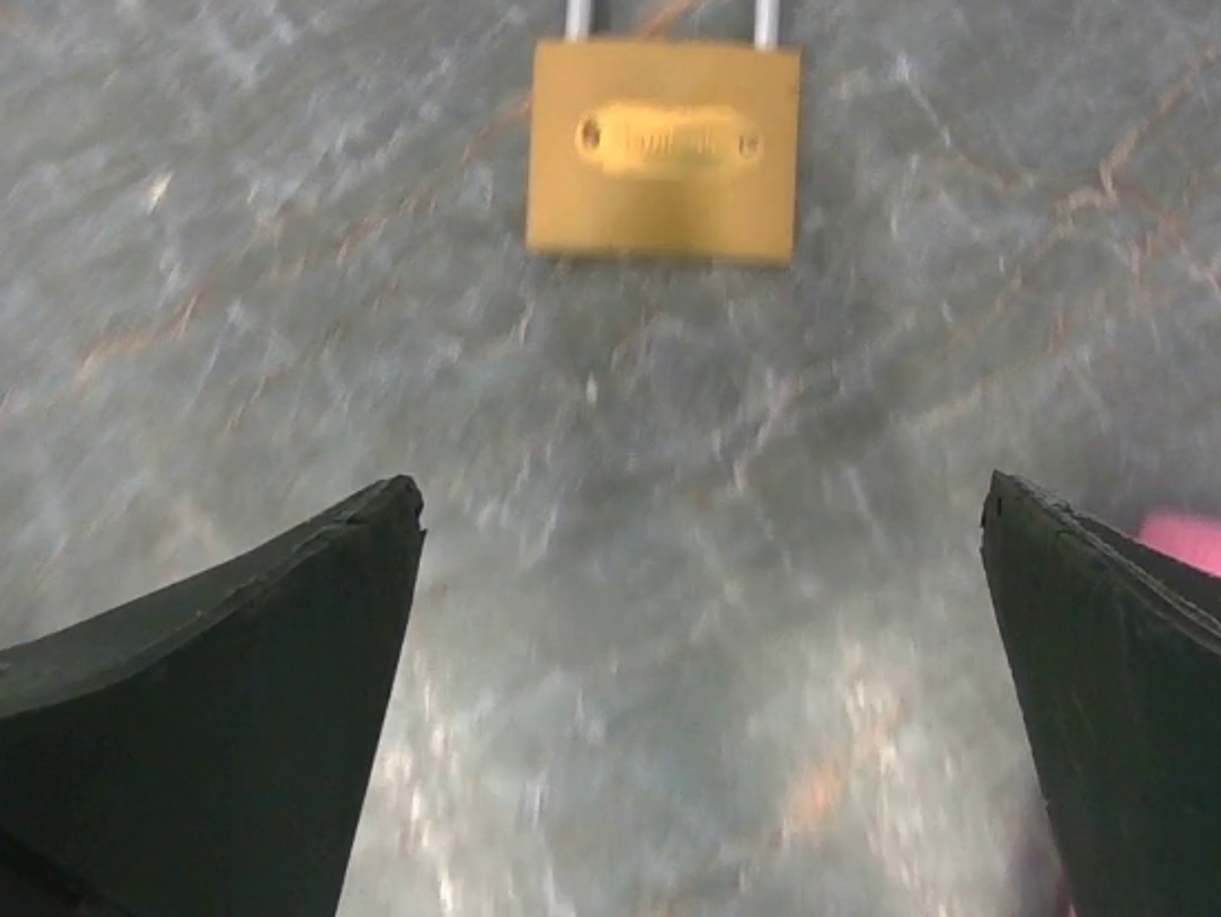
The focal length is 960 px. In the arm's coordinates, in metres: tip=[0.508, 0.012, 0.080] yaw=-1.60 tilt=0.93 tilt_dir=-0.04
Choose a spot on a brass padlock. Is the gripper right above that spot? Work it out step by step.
Brass padlock: pixel (662, 116)
Where the gripper would land: (698, 478)
Offset right in the picture ~ -0.008 m
Offset up in the picture ~ 0.075 m
Picture right, in the arm's axes = (cos(yaw), sin(yaw)) = (cos(-1.60), sin(-1.60)) = (-0.029, -1.000)
Picture up, in the arm's axes = (-sin(yaw), cos(yaw)) = (1.000, -0.029)
Move = offset right * picture right + offset up * picture up = -0.008 * (-0.029, -1.000) + 0.075 * (1.000, -0.029) = (0.075, 0.006) m
Goal = tip + move = (0.508, 0.012) + (0.075, 0.006) = (0.583, 0.018) m
Distance to move = sqrt(0.075**2 + 0.006**2) = 0.075 m
Lined up (within 0.02 m)? 0.075 >= 0.02, so no
